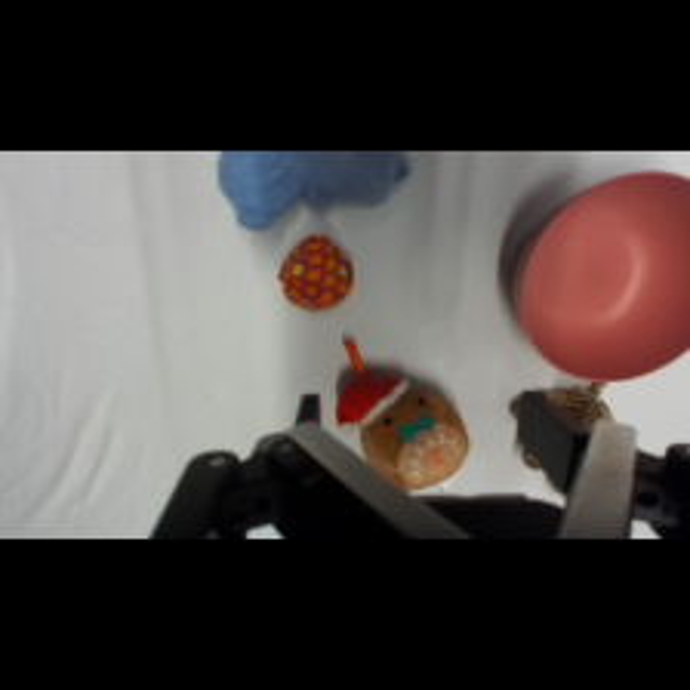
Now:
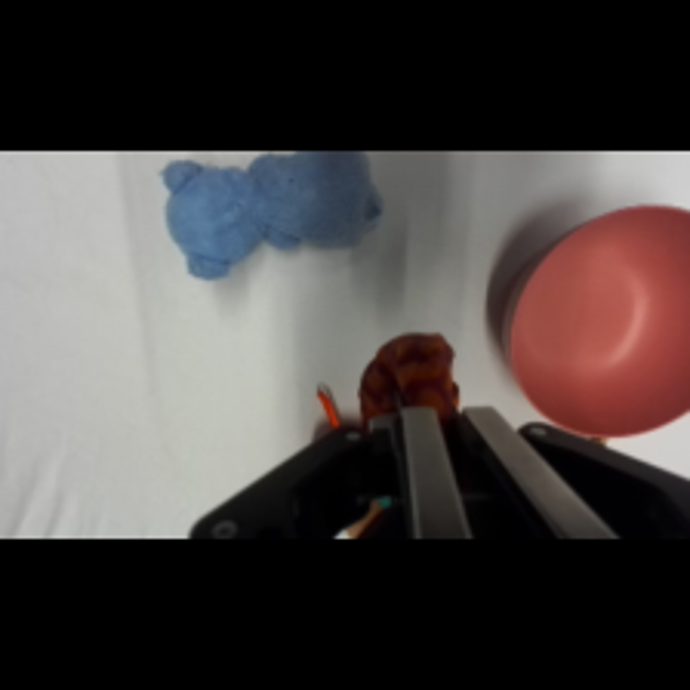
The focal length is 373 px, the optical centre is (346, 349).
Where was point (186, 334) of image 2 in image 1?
[225, 284]
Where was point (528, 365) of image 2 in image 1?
[532, 318]
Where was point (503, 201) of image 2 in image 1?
[518, 167]
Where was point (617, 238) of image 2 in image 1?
[620, 204]
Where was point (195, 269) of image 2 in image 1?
[244, 220]
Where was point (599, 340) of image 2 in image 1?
[597, 298]
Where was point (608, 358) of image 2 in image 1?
[604, 315]
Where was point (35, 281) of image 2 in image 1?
[88, 232]
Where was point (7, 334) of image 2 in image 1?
[62, 280]
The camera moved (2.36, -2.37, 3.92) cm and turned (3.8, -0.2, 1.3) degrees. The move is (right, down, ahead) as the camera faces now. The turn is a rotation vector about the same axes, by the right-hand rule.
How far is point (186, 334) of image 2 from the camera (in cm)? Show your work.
Match in image 1: (225, 284)
Lens distortion: small
With the camera's turn undone = (225, 284) rotated by (-3.8, 0.2, -1.3) degrees = (226, 312)
Disparity in x = 226 - 186 = 40 px
Pixels from centre = 226 - 346 = -120 px
Depth = (focal length × move right - pixels from centre × move ahead) / disparity = (373 × 2.36 - (-120) × 3.92) / 40 = (880.28 - (-470.4)) / 40 = 1350.68 / 40 = 33.8 cm
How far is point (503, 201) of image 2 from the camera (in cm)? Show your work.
Match in image 1: (518, 167)
Lens distortion: small
With the camera's turn undone = (518, 167) rotated by (-3.8, 0.2, -1.3) degrees = (511, 193)
Disparity in x = 511 - 503 = 8 px, too small to triangulate
Depth ≈ 31.0 cm
